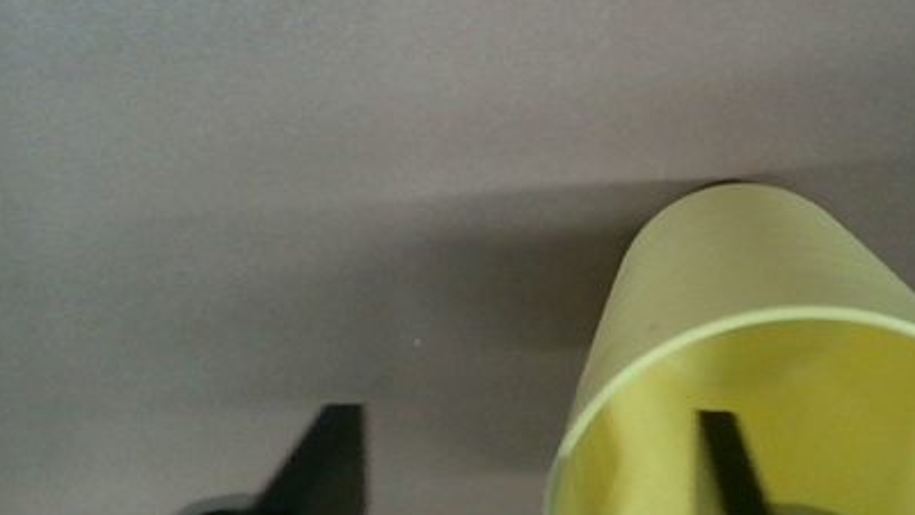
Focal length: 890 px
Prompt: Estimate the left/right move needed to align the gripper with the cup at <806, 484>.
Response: right 2.2in

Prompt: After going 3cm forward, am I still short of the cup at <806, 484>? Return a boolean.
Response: false

